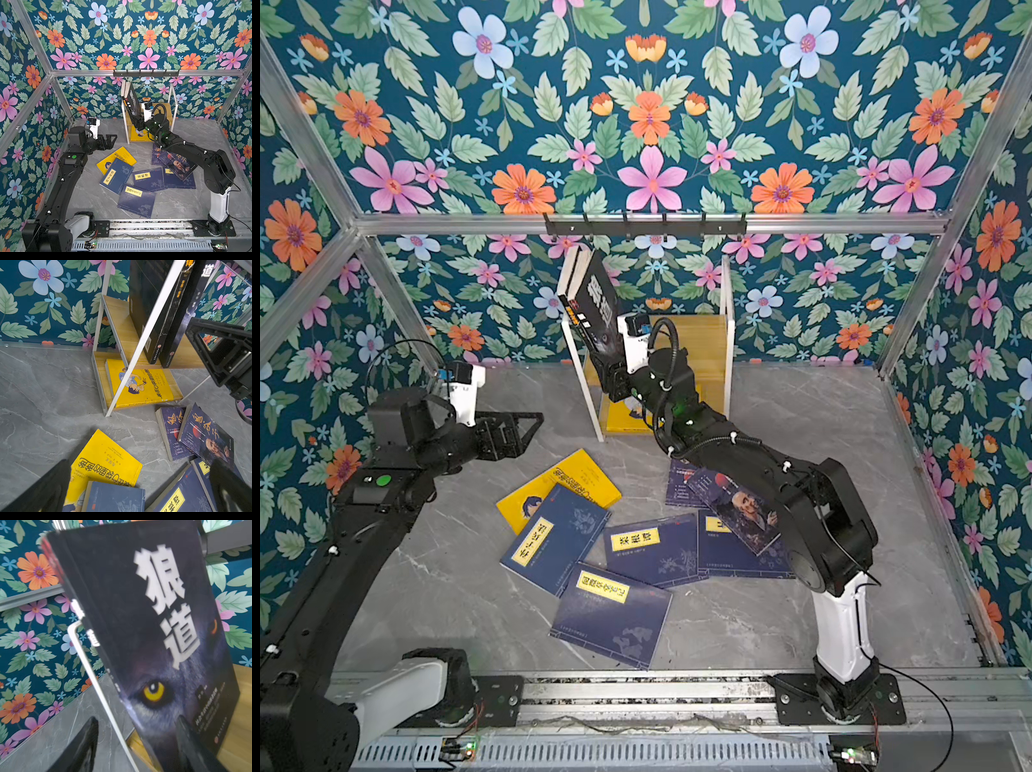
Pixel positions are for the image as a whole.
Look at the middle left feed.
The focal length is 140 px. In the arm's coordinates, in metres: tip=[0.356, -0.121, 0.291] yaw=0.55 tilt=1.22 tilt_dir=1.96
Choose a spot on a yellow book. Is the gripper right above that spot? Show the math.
Yellow book: pixel (139, 385)
Where the gripper would land: (88, 501)
Gap right in the image ≈ 0.089 m
Gap up in the image ≈ 0.268 m
Image right, in the arm's axes = (cos(yaw), sin(yaw)) = (cos(0.55), sin(0.55)) = (0.853, 0.523)
Image up, in the arm's axes = (-sin(yaw), cos(yaw)) = (-0.523, 0.853)
Move = gap right * image right + gap up * image up = 0.089 * (0.853, 0.523) + 0.268 * (-0.523, 0.853) = (-0.064, 0.275) m
Target = tip + move = (0.356, -0.121) + (-0.064, 0.275) = (0.292, 0.154) m
Distance to move = sqrt((-0.064)^2 + 0.275^2) = 0.282 m
Lined up (within 0.02 m)? 0.282 >= 0.02, so no
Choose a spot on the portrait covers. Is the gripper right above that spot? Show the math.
Portrait covers: pixel (205, 438)
Where the gripper would land: (88, 501)
Gap right in the image ≈ 0.342 m
Gap up in the image ≈ 0.161 m
Image right, in the arm's axes = (cos(yaw), sin(yaw)) = (cos(0.55), sin(0.55)) = (0.853, 0.523)
Image up, in the arm's axes = (-sin(yaw), cos(yaw)) = (-0.523, 0.853)
Move = gap right * image right + gap up * image up = 0.342 * (0.853, 0.523) + 0.161 * (-0.523, 0.853) = (0.208, 0.316) m
Target = tip + move = (0.356, -0.121) + (0.208, 0.316) = (0.564, 0.195) m
Distance to move = sqrt(0.208^2 + 0.316^2) = 0.378 m
Lined up (within 0.02 m)? 0.378 >= 0.02, so no
